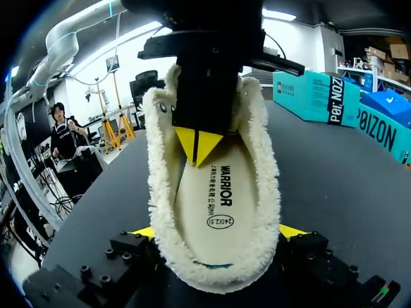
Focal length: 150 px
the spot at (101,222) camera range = 12.2cm
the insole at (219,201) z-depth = 9.5cm
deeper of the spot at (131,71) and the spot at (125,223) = the spot at (131,71)
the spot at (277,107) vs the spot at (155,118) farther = the spot at (277,107)
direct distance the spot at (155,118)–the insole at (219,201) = 7.5cm
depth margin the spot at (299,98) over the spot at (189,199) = 24.7cm
